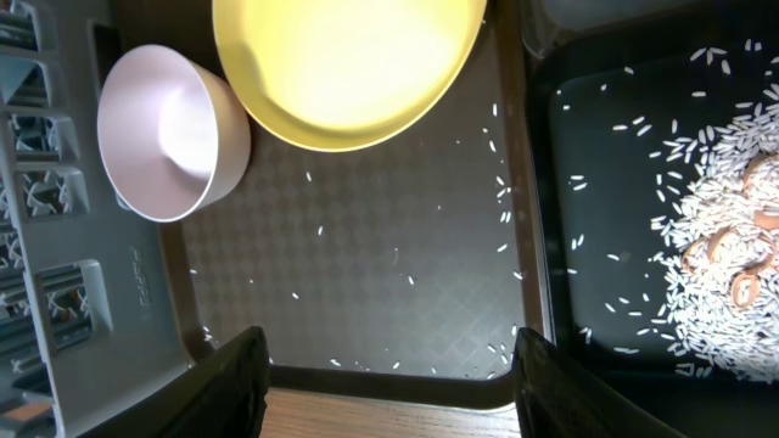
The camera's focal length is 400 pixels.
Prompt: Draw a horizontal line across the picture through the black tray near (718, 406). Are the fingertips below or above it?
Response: above

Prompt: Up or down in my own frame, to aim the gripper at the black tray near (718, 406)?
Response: down

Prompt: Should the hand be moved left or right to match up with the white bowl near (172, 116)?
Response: left

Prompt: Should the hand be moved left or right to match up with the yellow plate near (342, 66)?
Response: left

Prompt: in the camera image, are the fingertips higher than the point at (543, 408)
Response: yes

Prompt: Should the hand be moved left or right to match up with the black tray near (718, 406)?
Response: right

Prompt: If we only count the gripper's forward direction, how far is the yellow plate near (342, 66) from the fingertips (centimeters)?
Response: 20.2

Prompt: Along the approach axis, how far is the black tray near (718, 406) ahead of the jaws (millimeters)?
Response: 70

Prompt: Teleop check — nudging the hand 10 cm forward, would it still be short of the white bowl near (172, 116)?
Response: yes

